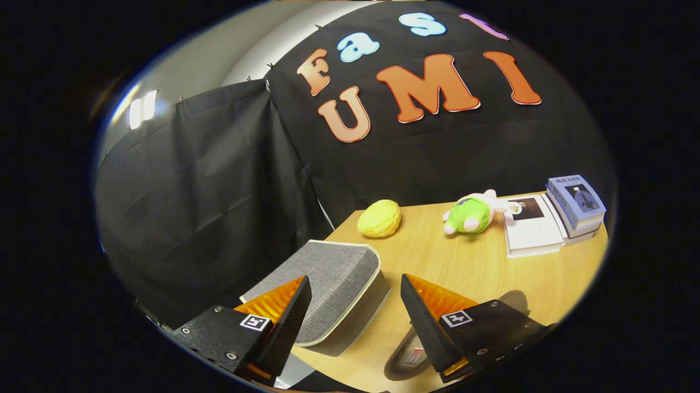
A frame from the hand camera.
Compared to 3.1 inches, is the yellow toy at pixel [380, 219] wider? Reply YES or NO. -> YES.
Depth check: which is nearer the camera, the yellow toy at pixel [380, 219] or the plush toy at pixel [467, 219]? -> The plush toy.
